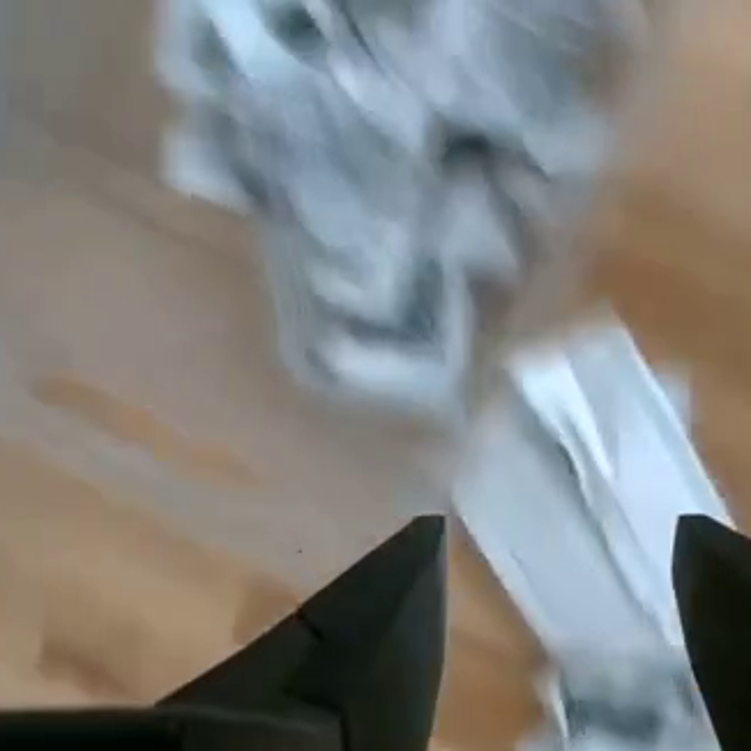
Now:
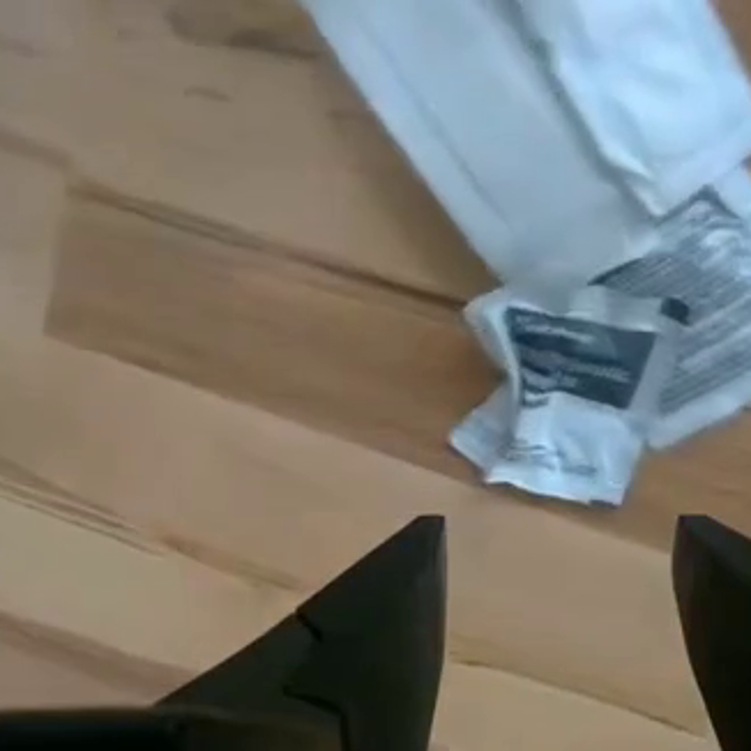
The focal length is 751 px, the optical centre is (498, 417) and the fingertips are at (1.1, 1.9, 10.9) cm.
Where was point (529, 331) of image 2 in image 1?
[577, 699]
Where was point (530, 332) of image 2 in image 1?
[578, 700]
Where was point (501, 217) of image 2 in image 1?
[560, 622]
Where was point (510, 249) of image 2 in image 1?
[562, 644]
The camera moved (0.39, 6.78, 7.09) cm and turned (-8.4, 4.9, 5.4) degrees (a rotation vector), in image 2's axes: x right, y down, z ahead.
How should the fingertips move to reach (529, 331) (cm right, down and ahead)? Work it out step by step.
Same point in image 1: (577, 699)
Lens distortion: small
Without the rotation = (577, 699) rotated by (8.4, -4.9, -5.4) degrees = (530, 573)
Disparity in y = 573 - 331 = 242 px
Pixels from centre = 573 - 417 = 156 px
Depth = (focal length * move down - pixels from centre * move ahead) / disparity = (751 * 6.78 - 156 * 7.09) / 242 = (5091.78 - 1106.04) / 242 = 3985.74 / 242 = 16.5 cm
Right of the camera = (x - centre x) * depth / focal length = (529 - 498) * 16.5 / 751 = 0.7 cm
Down from the camera = (y - centre y) * depth / focal length = (331 - 417) * 16.5 / 751 = -1.9 cm
From the fingertips = (right, down, depth) - fingertips = (0.7, -1.9, 16.5) - (1.1, 1.9, 10.9) = (-0.4, -3.8, 5.6) cm
Between the fingers? no
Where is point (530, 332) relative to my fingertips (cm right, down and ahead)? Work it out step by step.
Same point in image 1: (578, 700)
Lens distortion: small
Without the rotation = (578, 700) rotated by (8.4, -4.9, -5.4) degrees = (531, 573)
Disparity in y = 573 - 332 = 241 px
Pixels from centre = 573 - 417 = 156 px
Depth = (focal length * move down - pixels from centre * move ahead) / disparity = (751 * 6.78 - 156 * 7.09) / 241 = (5091.78 - 1106.04) / 241 = 3985.74 / 241 = 16.5 cm
Right of the camera = (x - centre x) * depth / focal length = (530 - 498) * 16.5 / 751 = 0.7 cm
Down from the camera = (y - centre y) * depth / focal length = (332 - 417) * 16.5 / 751 = -1.9 cm
From the fingertips = (right, down, depth) - fingertips = (0.7, -1.9, 16.5) - (1.1, 1.9, 10.9) = (-0.4, -3.8, 5.6) cm
Between the fingers? no
